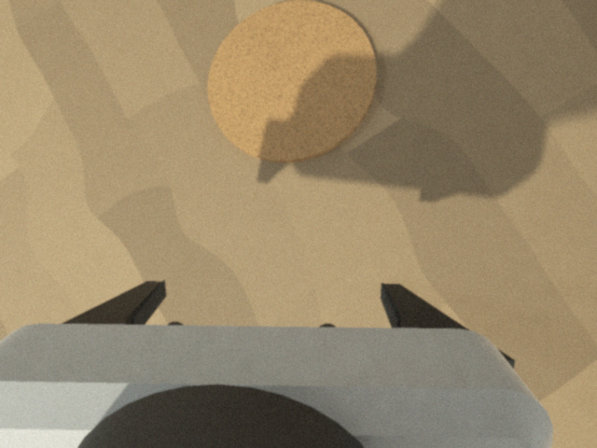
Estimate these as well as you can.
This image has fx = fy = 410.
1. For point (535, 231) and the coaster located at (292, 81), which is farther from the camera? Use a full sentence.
Between point (535, 231) and the coaster located at (292, 81), the object deeper in the scene is the coaster located at (292, 81).
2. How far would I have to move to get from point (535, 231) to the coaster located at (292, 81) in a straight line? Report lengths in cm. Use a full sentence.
Measured point to point, point (535, 231) and the coaster located at (292, 81) are 14.4 cm apart.
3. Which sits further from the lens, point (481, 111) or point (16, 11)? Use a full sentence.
Seen from the camera, of point (16, 11) and point (481, 111) the further one is point (16, 11).
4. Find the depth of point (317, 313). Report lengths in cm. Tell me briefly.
The z-distance from the camera to point (317, 313) is 20.2 cm.
